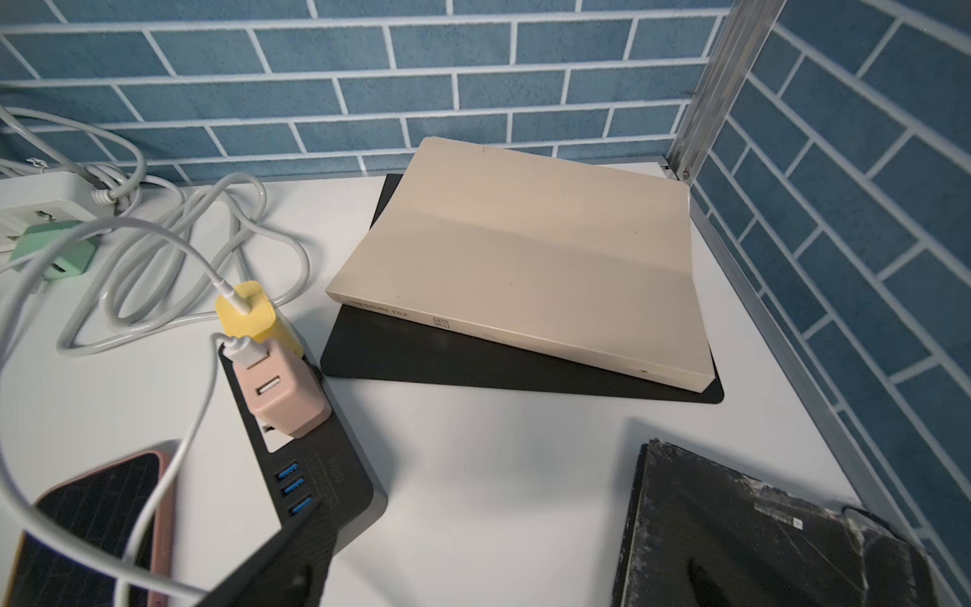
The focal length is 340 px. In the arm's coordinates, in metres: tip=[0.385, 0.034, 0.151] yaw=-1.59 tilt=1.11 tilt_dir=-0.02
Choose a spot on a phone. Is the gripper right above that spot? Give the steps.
Phone: at (96, 504)
Spot straight below the gripper: (489, 554)
Error right in the picture ≈ -0.247 m
Error up in the picture ≈ 0.021 m
Picture right, in the arm's axes = (cos(yaw), sin(yaw)) = (cos(-1.59), sin(-1.59)) = (-0.019, -1.000)
Picture up, in the arm's axes = (-sin(yaw), cos(yaw)) = (1.000, -0.019)
Move = error right * picture right + error up * picture up = -0.247 * (-0.019, -1.000) + 0.021 * (1.000, -0.019) = (0.026, 0.247) m
Goal = tip + move = (0.385, 0.034) + (0.026, 0.247) = (0.411, 0.281) m
Length of the move = sqrt(0.026^2 + 0.247^2) = 0.248 m
Lined up (within 0.02 m)? 0.248 >= 0.02, so no
